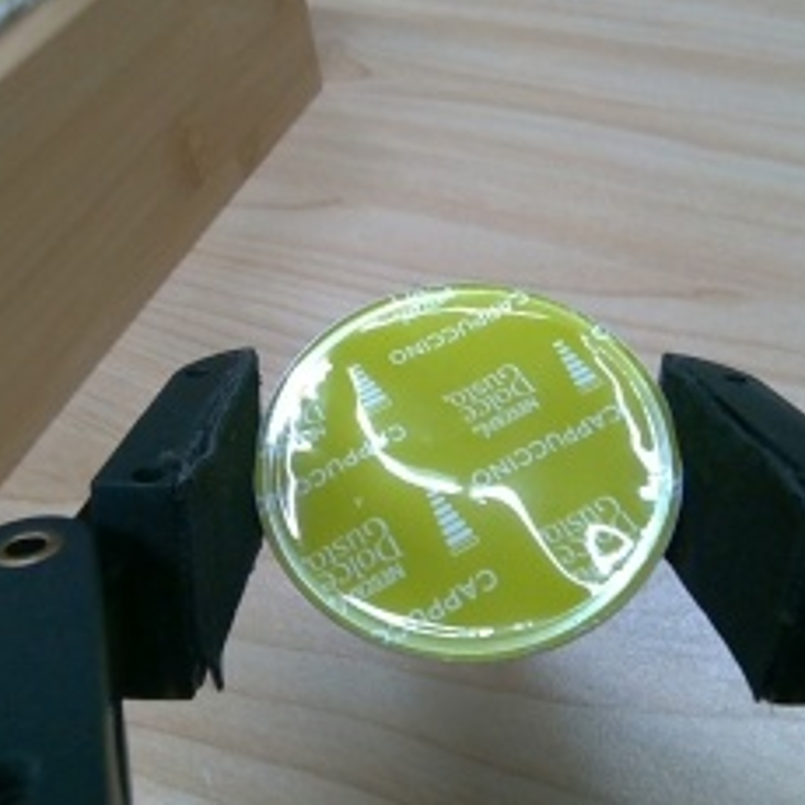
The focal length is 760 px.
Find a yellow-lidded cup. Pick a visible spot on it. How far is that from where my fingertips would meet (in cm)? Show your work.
Where the fingertips would meet: at (454, 428), depth ≈ 11.2 cm
Yellow-lidded cup: at (470, 456), depth ≈ 8.1 cm
Ahead = object depth − fingertip depth = 8.1 − 11.2 = -3.1 cm
Right of the fingertips ≈ -0.1 cm
Down from the fingertips ≈ 0.1 cm
Straight-line distance = √(ahead² + right² + down²) = √((-3.1)² + (-0.1)² + 0.1²) = 3.1 cm
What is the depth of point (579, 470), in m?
0.079
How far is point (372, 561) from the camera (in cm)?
7.7
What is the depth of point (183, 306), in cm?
21.1
